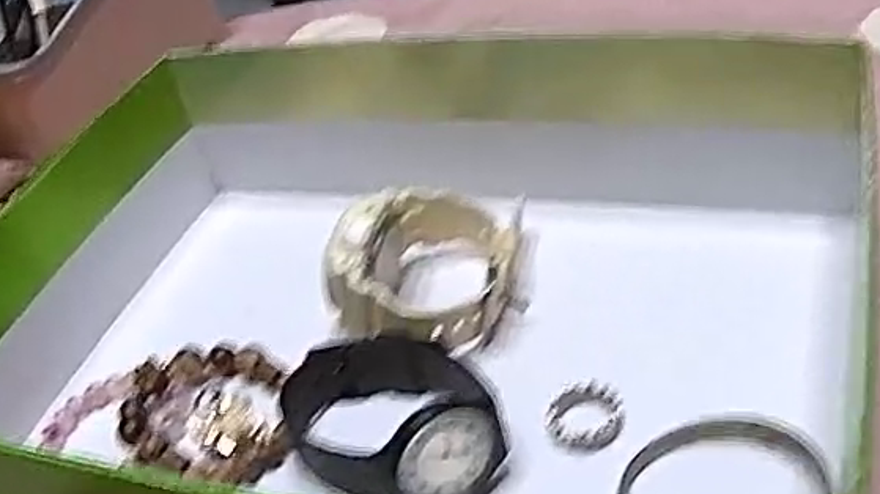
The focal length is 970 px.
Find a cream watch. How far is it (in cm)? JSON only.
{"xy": [394, 227], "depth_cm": 33.1}
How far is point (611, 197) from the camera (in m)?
0.362
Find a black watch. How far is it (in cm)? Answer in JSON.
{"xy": [438, 461], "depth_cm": 25.6}
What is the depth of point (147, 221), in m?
0.373
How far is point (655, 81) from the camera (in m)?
0.326
